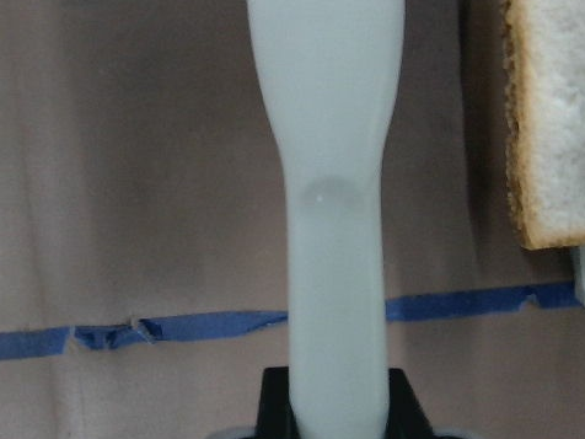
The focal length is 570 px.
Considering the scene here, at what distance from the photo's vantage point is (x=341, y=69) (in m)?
0.129

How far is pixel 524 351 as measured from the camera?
22.5 centimetres

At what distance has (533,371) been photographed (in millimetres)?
226

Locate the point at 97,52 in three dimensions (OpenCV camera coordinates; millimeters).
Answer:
(-70, -60, 205)

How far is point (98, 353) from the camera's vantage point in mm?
216

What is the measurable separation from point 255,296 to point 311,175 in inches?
3.75

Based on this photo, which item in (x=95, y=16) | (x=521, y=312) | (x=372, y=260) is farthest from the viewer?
(x=521, y=312)

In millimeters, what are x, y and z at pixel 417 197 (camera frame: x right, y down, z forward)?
(47, -8, 216)

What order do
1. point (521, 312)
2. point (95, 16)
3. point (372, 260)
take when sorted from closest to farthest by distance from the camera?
point (372, 260), point (95, 16), point (521, 312)

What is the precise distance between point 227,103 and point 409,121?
0.223ft

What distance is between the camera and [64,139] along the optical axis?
0.207 m

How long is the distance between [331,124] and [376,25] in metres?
0.025

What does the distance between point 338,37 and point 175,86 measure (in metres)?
0.096

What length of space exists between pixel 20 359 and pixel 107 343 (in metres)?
0.032

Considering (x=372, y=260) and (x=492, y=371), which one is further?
(x=492, y=371)

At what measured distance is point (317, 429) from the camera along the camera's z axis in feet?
0.426

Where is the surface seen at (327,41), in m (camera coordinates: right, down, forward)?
(0.008, -0.041, 0.128)

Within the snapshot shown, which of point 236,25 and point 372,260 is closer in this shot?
point 372,260

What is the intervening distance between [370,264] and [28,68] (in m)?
0.148

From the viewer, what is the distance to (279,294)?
217 millimetres

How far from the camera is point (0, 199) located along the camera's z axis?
208mm

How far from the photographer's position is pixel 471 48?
20.9 cm

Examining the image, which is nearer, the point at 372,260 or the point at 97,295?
the point at 372,260
